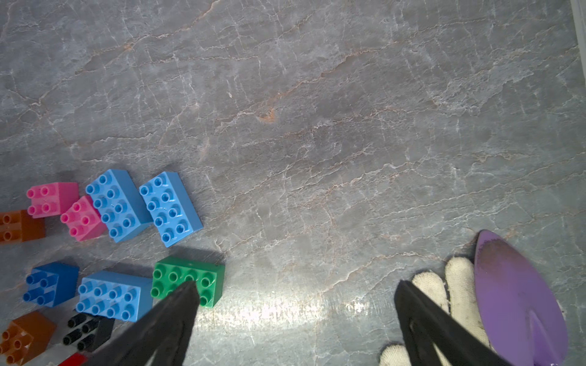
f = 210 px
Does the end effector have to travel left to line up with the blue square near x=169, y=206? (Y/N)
Y
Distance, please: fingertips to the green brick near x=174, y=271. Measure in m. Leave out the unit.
0.16
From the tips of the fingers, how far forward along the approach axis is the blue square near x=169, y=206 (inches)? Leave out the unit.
4
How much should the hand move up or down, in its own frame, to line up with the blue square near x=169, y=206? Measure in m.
0.03 down
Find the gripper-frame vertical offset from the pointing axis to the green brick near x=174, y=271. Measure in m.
0.07 down
